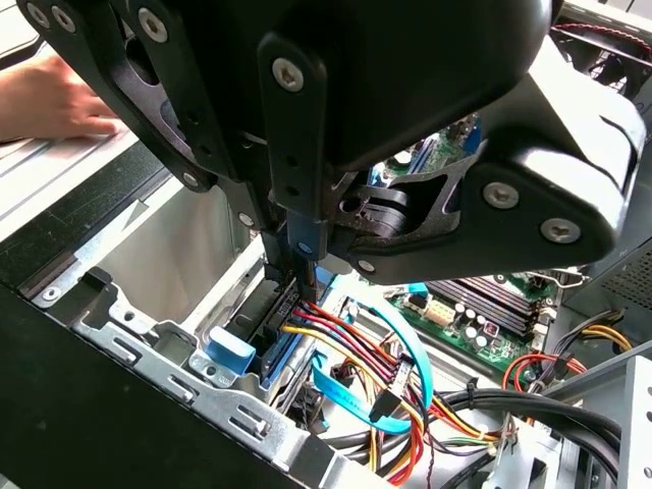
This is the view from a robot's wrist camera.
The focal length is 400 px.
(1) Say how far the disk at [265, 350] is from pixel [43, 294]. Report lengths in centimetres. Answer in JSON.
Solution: {"value_cm": 8}
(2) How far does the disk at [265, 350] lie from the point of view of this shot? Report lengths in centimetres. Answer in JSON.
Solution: {"value_cm": 15}
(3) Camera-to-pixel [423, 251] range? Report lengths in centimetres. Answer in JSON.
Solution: {"value_cm": 10}
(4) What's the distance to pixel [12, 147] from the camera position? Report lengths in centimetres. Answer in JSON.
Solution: {"value_cm": 39}
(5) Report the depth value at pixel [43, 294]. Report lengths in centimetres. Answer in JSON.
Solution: {"value_cm": 13}
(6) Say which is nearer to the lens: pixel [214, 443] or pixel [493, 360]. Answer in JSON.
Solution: {"value": "pixel [214, 443]"}
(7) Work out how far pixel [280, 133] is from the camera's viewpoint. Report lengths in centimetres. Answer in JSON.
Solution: {"value_cm": 8}
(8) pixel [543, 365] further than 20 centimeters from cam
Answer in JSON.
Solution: {"value": true}
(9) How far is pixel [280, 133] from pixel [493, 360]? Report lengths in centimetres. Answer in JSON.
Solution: {"value_cm": 29}
